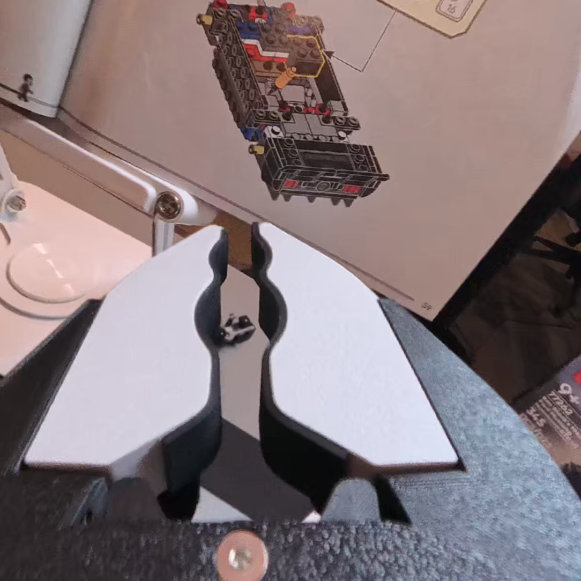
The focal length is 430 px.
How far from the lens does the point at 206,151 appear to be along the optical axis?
0.549 ft

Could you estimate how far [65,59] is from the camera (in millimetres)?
158

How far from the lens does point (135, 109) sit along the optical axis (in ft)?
0.54

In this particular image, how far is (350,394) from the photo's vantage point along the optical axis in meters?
0.08

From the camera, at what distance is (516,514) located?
0.06 m

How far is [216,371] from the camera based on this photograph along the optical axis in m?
0.08

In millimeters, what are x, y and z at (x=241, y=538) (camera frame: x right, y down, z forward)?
(-7, 29, 54)

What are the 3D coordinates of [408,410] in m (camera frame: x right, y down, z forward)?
(0.018, 0.019, 0.076)

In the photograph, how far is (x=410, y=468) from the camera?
2.68 inches

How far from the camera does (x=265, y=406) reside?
7.6 cm

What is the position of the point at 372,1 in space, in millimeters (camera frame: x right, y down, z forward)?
(27, -101, 147)

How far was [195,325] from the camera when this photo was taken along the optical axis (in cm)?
8.8
